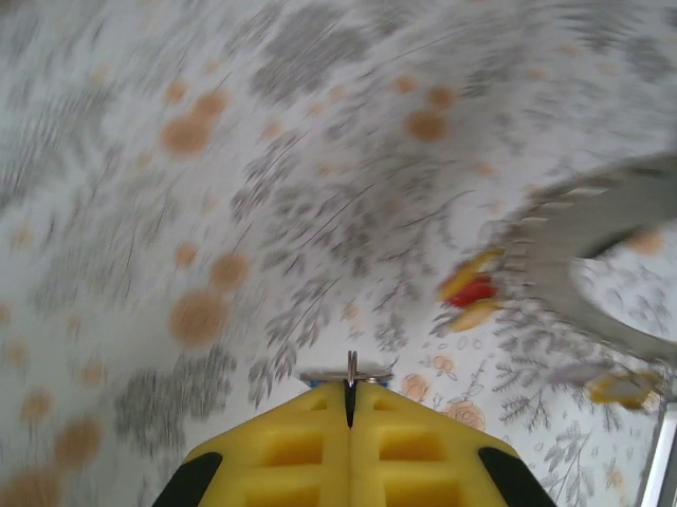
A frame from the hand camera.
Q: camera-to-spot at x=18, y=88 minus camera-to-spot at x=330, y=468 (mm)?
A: Around 329 mm deeper.
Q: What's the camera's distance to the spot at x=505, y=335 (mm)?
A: 301 mm.
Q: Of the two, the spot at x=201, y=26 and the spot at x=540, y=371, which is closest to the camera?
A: The nearer one is the spot at x=540, y=371.
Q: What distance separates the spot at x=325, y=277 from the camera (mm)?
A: The camera is 317 mm from the spot at x=325, y=277.
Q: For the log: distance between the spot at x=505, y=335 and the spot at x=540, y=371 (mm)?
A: Looks like 33 mm.
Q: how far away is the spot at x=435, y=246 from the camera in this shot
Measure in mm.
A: Around 331 mm.
